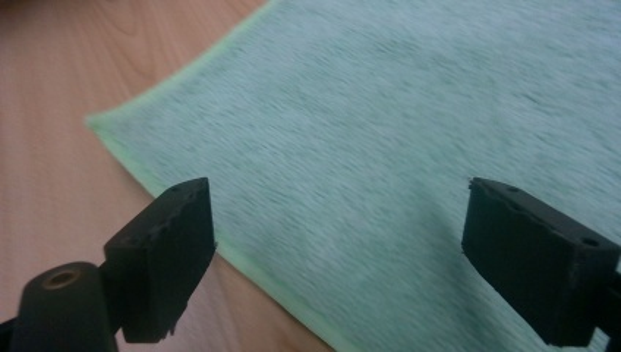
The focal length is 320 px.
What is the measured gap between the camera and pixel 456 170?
0.125 meters

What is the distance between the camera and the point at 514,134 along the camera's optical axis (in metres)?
0.129

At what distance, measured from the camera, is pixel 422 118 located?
0.137 m

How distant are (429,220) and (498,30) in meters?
0.106

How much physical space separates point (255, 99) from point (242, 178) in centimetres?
4.2

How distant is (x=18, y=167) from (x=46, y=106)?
36 millimetres

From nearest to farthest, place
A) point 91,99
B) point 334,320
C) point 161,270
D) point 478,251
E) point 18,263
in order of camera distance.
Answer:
point 161,270 → point 478,251 → point 334,320 → point 18,263 → point 91,99

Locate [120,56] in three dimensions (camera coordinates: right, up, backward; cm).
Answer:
(-10.5, 6.6, -17.6)

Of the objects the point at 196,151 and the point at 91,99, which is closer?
the point at 196,151

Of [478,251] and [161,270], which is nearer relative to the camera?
[161,270]

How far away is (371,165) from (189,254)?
7.9cm

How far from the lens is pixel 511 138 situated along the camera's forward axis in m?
0.129

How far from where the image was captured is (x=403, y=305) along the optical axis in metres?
0.107

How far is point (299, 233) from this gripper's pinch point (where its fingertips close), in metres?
0.022

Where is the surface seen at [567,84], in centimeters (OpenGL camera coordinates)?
(11.2, 4.0, -13.7)

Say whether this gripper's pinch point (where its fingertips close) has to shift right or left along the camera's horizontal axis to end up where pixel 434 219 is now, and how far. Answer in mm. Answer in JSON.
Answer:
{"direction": "right", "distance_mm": 37}

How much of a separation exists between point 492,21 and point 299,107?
0.350 ft

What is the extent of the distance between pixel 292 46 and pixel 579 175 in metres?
0.137

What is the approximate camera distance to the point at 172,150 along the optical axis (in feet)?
0.474

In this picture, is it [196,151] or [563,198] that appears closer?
[563,198]

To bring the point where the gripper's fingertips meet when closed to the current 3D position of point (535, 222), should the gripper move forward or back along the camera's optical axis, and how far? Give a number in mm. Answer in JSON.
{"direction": "back", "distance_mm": 46}

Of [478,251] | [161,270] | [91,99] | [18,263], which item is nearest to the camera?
[161,270]

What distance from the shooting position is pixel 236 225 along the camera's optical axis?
126 millimetres

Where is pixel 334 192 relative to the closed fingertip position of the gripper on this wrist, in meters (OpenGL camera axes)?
(0.001, 0.000, -0.015)

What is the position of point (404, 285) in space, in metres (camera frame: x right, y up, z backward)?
(0.033, -0.038, -0.110)

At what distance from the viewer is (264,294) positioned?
114mm

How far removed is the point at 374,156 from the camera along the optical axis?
13.2 centimetres
